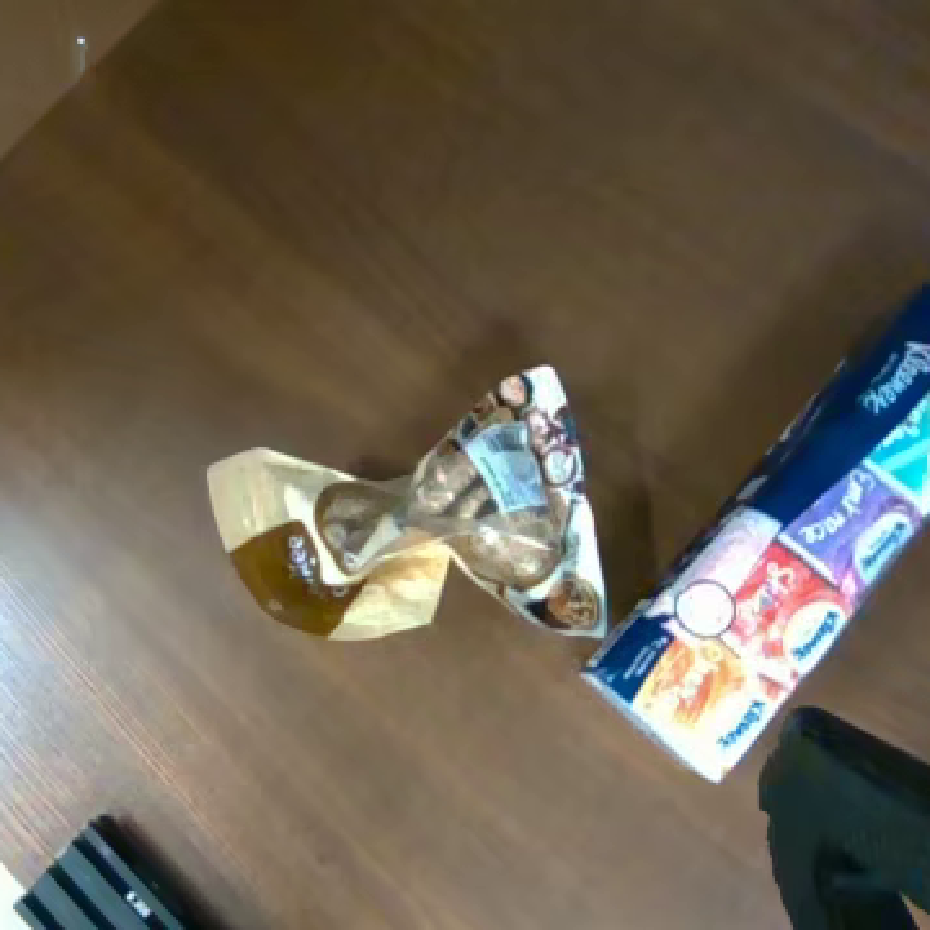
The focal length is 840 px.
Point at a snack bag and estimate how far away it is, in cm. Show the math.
Position in the image: (347, 543)
Endpoints: (250, 593), (585, 497)
Apparent size = √((585 - 250)² + (593 - 497)²) = 348 px
True size ≈ 17.9 cm
Distance = focal length · true size / apparent size = 840 · 17.9 / 348 = 43.2 cm
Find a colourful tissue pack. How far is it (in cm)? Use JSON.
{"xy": [701, 662], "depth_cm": 39.3}
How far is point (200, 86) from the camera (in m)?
0.563
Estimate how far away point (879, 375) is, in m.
0.409
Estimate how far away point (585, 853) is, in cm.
43.6
